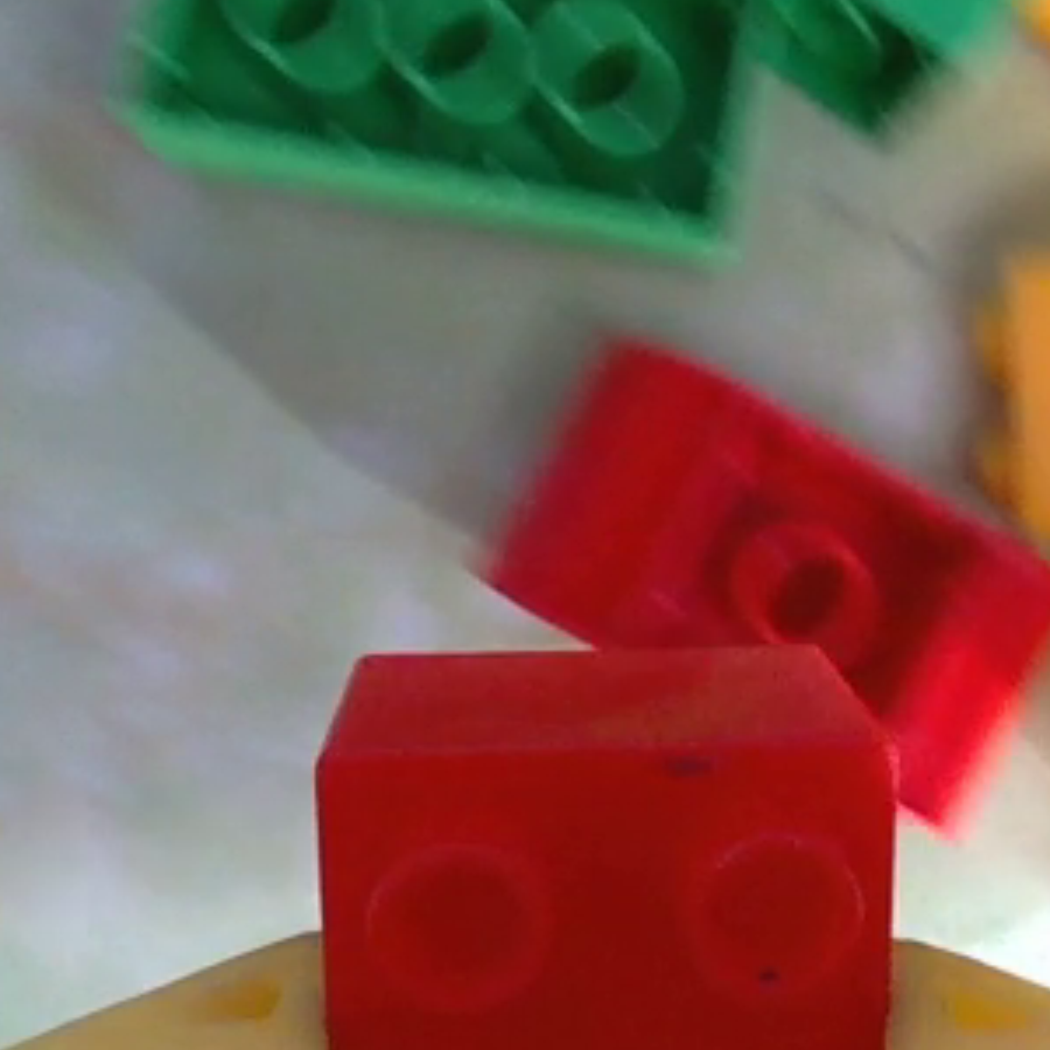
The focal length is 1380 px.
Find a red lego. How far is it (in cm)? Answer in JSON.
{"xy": [610, 869], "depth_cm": 6.9}
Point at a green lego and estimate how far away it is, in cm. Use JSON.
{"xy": [400, 33], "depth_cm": 14.4}
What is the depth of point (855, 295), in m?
0.17
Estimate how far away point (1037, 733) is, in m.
0.17
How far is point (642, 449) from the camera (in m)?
0.15
